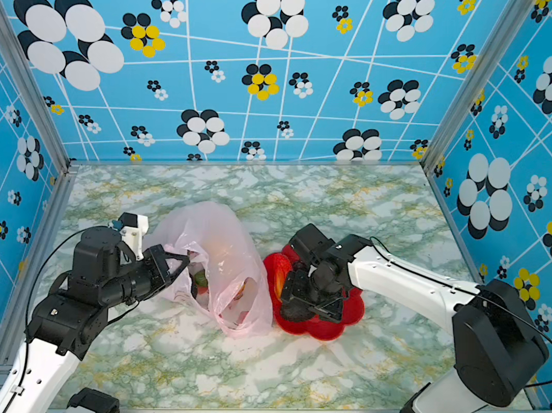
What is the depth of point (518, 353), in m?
0.46
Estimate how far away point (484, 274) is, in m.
1.01
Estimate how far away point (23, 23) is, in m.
0.92
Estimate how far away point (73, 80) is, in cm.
103.9
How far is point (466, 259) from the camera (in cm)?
105.4
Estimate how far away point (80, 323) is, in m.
0.49
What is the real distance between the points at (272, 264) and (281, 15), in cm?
60.4
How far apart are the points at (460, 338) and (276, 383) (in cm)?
45.7
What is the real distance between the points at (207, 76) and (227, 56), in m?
0.08
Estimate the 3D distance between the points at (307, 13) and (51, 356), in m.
0.88
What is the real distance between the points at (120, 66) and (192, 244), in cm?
54.5
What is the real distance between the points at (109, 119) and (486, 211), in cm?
107.4
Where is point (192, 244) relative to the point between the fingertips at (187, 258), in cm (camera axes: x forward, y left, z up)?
6.8, -0.5, 1.8
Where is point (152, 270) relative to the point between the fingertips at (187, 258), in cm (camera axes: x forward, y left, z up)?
-9.1, 4.8, -0.5
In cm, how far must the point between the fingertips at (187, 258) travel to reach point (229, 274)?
15.4
